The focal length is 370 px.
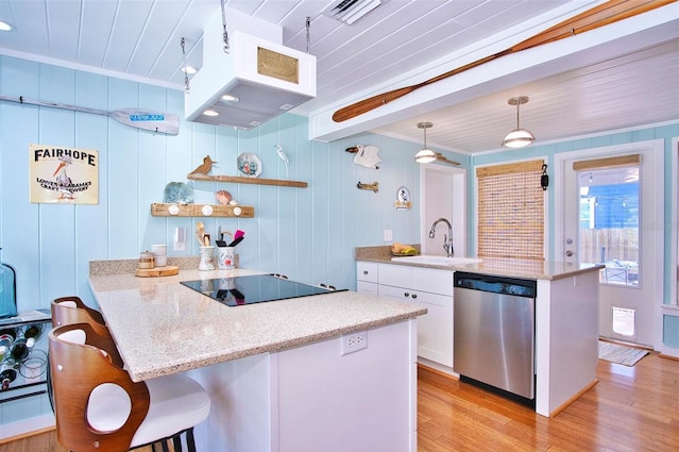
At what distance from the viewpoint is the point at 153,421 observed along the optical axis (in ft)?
3.55

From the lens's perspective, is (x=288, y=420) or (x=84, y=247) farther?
(x=84, y=247)

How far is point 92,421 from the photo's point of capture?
3.39 ft

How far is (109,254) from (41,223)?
0.38 metres

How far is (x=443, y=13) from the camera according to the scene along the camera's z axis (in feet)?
5.55

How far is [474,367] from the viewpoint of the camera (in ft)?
8.82

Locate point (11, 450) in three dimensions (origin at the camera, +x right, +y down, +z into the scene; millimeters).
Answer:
(-1738, 1186, 1946)

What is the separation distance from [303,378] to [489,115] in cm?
288

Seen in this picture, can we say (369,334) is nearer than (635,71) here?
Yes

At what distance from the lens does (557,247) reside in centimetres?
405

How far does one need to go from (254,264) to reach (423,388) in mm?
1569

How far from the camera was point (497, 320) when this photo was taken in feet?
8.22

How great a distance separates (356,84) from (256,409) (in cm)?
213

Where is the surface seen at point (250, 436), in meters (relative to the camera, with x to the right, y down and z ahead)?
(-0.28, 0.66, 1.15)

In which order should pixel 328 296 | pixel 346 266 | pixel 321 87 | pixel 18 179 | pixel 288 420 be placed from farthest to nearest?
pixel 346 266, pixel 321 87, pixel 18 179, pixel 328 296, pixel 288 420

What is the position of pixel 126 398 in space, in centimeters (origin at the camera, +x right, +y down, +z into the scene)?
(-66, 53, 114)

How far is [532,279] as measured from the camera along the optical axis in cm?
228

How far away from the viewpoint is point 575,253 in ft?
13.0

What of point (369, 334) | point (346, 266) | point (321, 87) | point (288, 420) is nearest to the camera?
point (288, 420)

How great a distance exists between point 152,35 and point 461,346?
2788mm

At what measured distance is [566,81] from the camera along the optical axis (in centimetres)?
248

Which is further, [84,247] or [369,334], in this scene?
[84,247]

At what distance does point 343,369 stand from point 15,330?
6.27 ft
